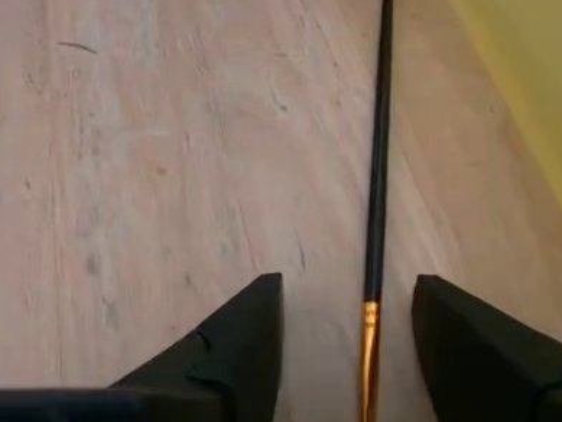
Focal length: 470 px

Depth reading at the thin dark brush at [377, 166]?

10.0 cm

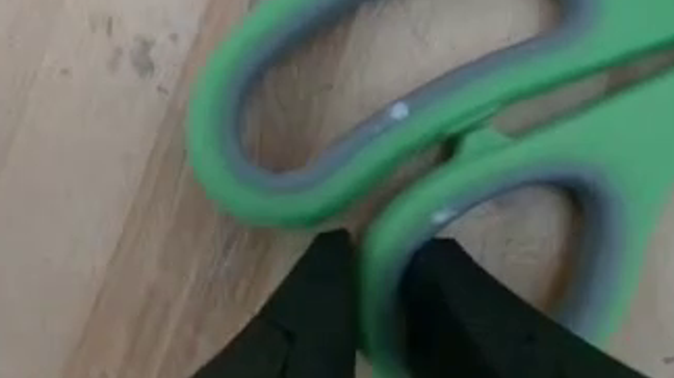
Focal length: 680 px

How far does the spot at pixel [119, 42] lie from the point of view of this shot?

10.9 cm

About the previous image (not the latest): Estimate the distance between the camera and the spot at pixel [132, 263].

9.1 cm

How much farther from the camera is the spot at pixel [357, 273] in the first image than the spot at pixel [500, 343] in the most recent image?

2.0 cm

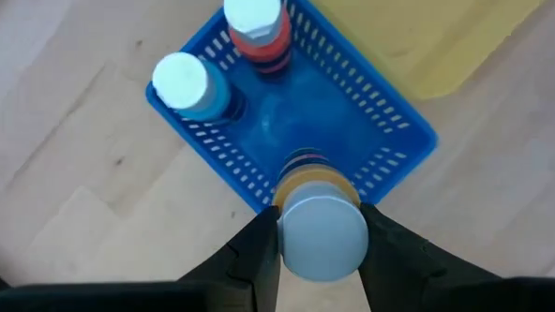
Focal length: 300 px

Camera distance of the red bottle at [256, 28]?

14.2 cm

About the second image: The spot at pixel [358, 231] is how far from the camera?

11.6 cm

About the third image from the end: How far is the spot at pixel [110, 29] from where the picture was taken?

12.1 cm

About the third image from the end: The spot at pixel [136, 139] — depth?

10.3 cm

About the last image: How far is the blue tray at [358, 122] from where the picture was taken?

23.7 cm

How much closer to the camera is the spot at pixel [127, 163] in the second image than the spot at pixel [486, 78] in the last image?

11.7 cm

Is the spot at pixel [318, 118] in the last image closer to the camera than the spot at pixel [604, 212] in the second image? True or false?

false

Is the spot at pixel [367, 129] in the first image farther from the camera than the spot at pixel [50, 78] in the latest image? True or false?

false

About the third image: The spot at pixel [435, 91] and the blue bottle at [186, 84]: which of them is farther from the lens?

the spot at pixel [435, 91]

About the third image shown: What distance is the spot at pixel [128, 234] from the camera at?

26.0 cm

